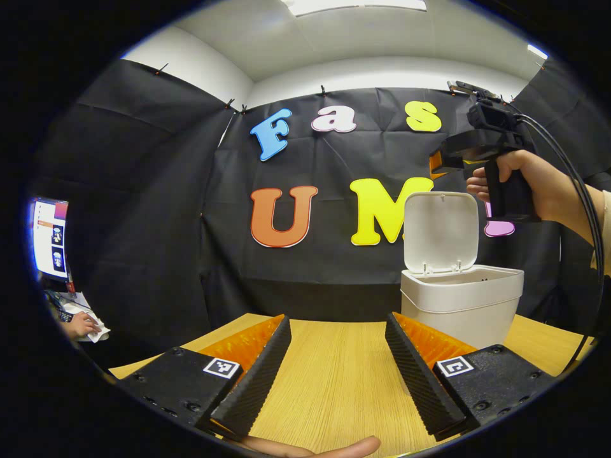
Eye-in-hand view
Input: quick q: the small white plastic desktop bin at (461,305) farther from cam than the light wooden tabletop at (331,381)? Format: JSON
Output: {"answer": false}
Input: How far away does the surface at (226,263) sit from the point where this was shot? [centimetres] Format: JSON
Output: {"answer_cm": 80.7}
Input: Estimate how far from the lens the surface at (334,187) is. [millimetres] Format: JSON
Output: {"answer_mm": 794}
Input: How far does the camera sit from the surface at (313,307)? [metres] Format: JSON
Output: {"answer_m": 0.725}
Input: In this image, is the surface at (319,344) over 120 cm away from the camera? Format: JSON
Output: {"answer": false}
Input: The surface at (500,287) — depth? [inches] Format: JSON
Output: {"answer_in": 6.5}
